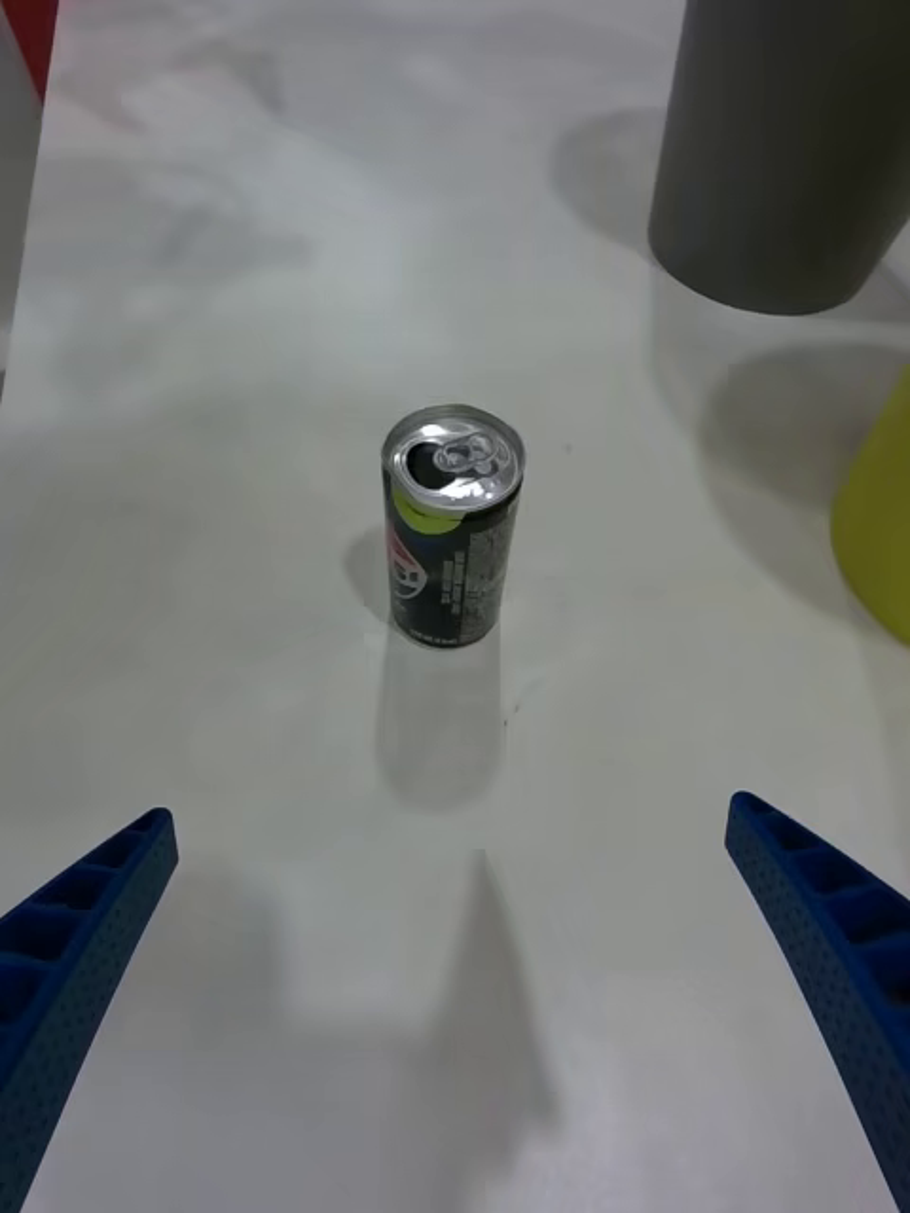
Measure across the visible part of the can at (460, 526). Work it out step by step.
Real span ≈ 4.8 cm
Opposite edges: (387, 526), (514, 526)
Span in pixels = 514 - 387 = 127 px
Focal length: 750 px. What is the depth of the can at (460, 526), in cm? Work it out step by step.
Depth = focal length · real span / span in pixels = 750 · 4.8 / 127 = 28.3 cm
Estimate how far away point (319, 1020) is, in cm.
25.6
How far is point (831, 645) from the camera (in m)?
0.351
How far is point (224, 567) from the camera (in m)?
0.356
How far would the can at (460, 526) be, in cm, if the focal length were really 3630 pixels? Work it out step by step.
Depth = focal length · real span / span in pixels = 3630 · 4.8 / 127 = 137.2 cm
